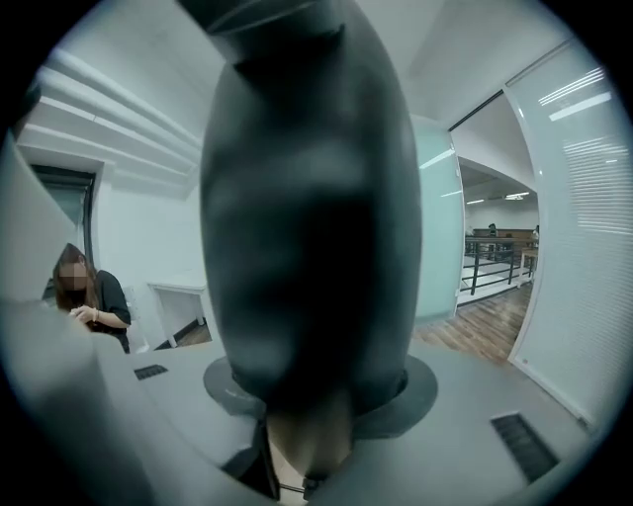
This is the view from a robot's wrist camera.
(1) Give the depth of point (427, 289) relative to the camera.
Solution: 142 centimetres.
(2) Give the depth of point (443, 154) relative to the camera.
Solution: 125 centimetres.
(3) Give the depth of point (197, 212) relative to the camera.
Solution: 146 centimetres.
(4) Give the depth of point (183, 222) relative to the camera.
Solution: 146 centimetres.
(5) Give the depth of point (438, 279) relative to the camera.
Solution: 141 centimetres.
(6) Give the depth of point (204, 297) relative to the camera.
Solution: 94 centimetres.
